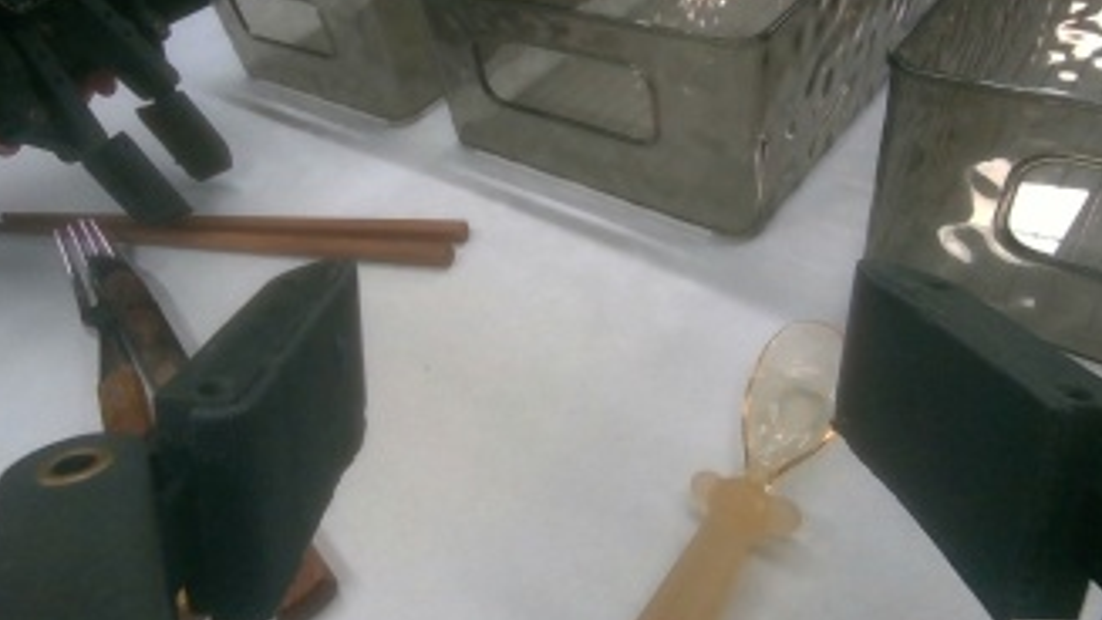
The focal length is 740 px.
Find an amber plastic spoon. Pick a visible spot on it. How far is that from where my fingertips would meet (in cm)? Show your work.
Where the fingertips would meet: at (592, 295), depth ≈ 11.2 cm
Amber plastic spoon: at (776, 406), depth ≈ 20.7 cm
Ahead = object depth - fingertip depth = 20.7 - 11.2 = 9.5 cm
Right of the fingertips ≈ 6.0 cm
Down from the fingertips ≈ 3.7 cm
Straight-line distance = sqrt(ahead^2 + right^2 + down^2) = sqrt(9.5^2 + 6.0^2 + 3.7^2) = 11.8 cm
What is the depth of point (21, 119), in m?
0.264
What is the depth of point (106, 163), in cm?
29.3
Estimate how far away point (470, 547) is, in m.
0.191
